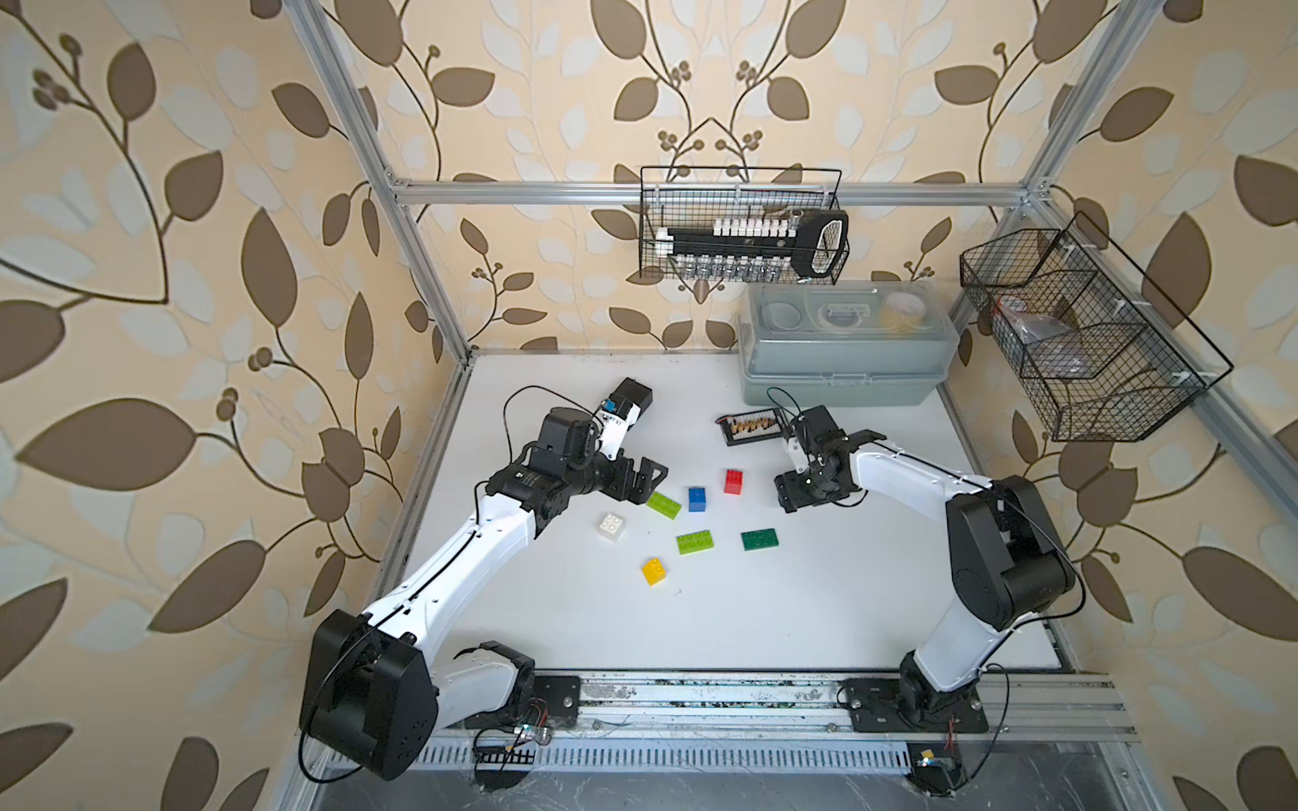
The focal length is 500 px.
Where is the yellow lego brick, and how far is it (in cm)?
(653, 568), 86.8 cm
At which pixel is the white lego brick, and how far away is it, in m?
(611, 526), 0.904 m
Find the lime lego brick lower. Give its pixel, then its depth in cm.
(694, 542), 91.6 cm
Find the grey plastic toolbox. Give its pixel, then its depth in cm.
(801, 342), 96.0 cm
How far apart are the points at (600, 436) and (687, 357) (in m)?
0.549
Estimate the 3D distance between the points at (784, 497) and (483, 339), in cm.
83.0
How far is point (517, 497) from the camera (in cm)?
56.4
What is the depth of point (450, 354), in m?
1.240
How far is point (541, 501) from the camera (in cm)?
56.6
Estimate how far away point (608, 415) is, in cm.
72.1
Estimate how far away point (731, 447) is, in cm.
105.6
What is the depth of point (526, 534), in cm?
55.5
